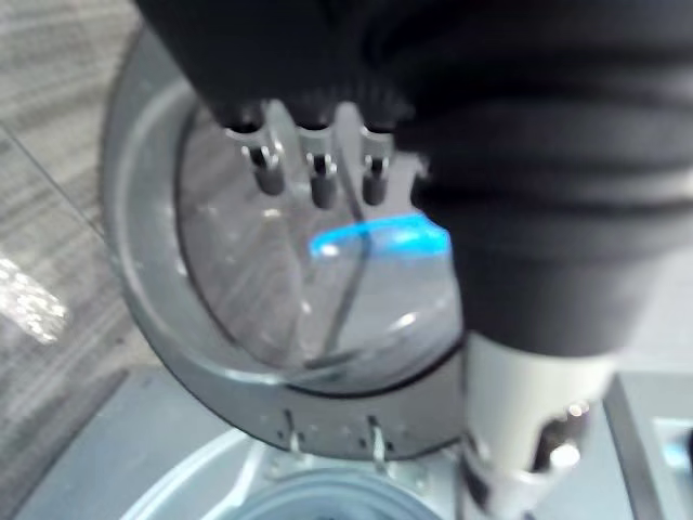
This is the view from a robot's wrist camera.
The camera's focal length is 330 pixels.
Operator: Is the spot at pixel (218, 29) at less than 10cm from the camera? Return a boolean.
Robot: true
Operator: Given the spot at pixel (91, 307) and the spot at pixel (468, 406), return the one closer to the camera.
Robot: the spot at pixel (468, 406)
Operator: Which lies at the greater depth: the spot at pixel (130, 111) or the spot at pixel (405, 111)?
Robot: the spot at pixel (130, 111)
Operator: Depth of the spot at pixel (586, 312) from the viewer?
Robot: 5.2cm
Operator: Distance of the spot at pixel (491, 210) from the lens?
Robot: 5.1cm
Operator: What is the direct line distance between the spot at pixel (218, 29) and the spot at pixel (130, 111)?
Robot: 20.7cm
